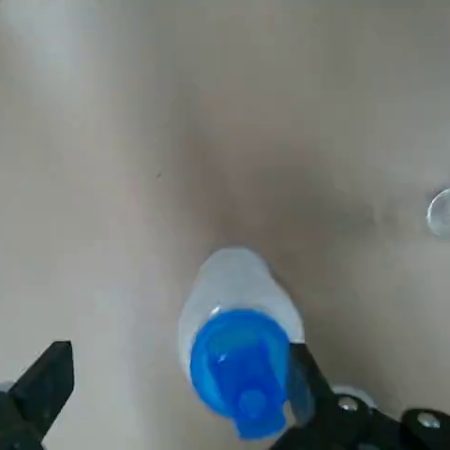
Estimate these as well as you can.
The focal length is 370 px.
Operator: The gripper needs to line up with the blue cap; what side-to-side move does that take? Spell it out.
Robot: three centimetres to the right
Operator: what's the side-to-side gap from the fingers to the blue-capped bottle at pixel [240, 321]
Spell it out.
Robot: three centimetres to the right
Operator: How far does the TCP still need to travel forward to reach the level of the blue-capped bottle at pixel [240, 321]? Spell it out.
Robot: four centimetres
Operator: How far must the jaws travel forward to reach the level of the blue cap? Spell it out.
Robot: three centimetres
